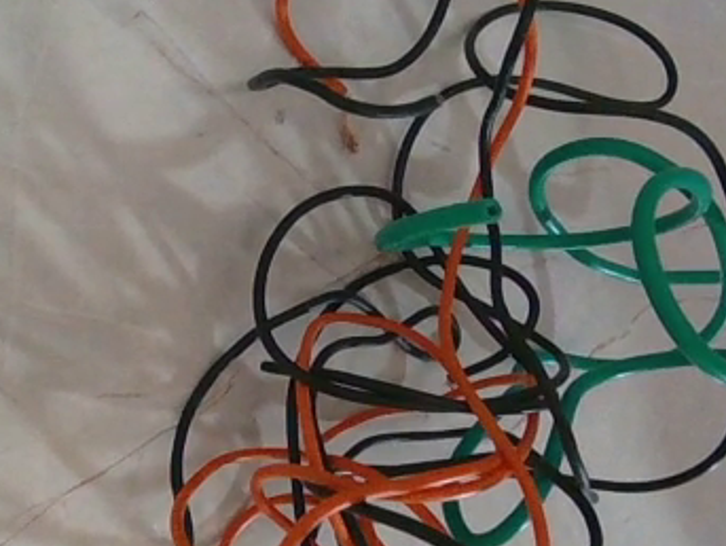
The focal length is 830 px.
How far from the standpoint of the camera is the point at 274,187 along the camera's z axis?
0.135m

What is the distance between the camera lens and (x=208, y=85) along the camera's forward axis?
126 millimetres

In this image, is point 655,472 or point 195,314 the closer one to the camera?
point 195,314

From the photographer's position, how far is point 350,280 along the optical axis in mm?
146

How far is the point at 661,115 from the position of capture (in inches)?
7.38

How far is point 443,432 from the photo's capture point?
0.532 feet

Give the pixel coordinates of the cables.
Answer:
(477, 329)

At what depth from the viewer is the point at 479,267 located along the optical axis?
0.159 metres

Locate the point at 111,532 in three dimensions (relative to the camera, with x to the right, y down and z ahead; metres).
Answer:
(-0.039, 0.041, 0.125)

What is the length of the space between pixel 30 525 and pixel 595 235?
0.378 feet

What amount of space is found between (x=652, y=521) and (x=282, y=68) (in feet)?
0.492

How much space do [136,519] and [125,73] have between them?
0.068 m

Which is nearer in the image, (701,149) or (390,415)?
(390,415)

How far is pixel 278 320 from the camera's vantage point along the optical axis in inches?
5.35

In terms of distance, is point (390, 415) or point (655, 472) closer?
point (390, 415)

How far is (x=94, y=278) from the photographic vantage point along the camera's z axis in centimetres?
11.9

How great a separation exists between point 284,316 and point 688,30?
0.387 ft

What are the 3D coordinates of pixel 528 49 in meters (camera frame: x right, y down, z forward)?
(0.029, -0.040, 0.154)
